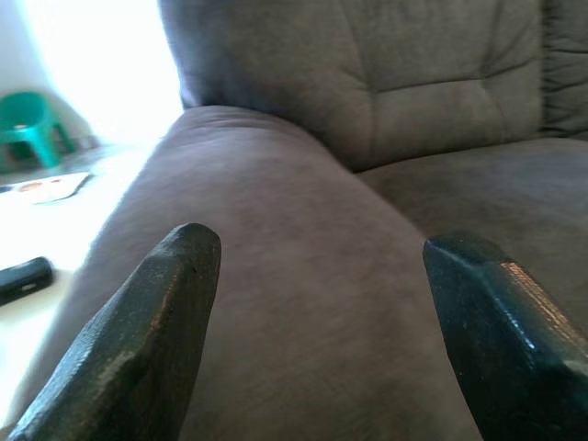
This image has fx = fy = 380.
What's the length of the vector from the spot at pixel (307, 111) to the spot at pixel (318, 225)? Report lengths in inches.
Roughly 16.1in
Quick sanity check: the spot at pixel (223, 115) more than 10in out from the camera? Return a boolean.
True
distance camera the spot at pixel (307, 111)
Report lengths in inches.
Roughly 23.2in
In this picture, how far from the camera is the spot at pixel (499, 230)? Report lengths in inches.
Roughly 15.7in
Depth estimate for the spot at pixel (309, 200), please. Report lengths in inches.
Roughly 9.8in
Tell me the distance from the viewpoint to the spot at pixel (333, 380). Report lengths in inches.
Roughly 5.3in
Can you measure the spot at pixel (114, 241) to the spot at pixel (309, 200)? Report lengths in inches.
Roughly 4.9in
